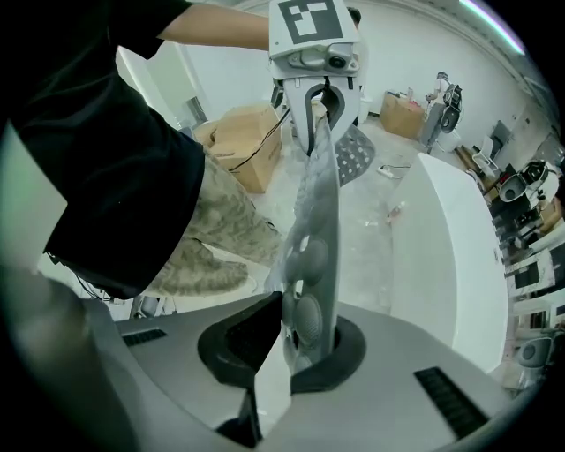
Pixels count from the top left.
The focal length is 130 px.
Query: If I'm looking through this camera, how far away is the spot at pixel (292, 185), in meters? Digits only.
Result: 1.384
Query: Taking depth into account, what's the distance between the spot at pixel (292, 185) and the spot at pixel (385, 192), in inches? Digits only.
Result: 39.9
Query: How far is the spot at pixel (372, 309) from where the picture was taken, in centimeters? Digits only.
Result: 75.4
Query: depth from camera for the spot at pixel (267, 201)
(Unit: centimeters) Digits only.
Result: 131.4
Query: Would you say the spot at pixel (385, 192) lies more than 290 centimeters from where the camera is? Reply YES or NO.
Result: NO
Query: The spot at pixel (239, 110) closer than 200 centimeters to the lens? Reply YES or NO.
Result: YES
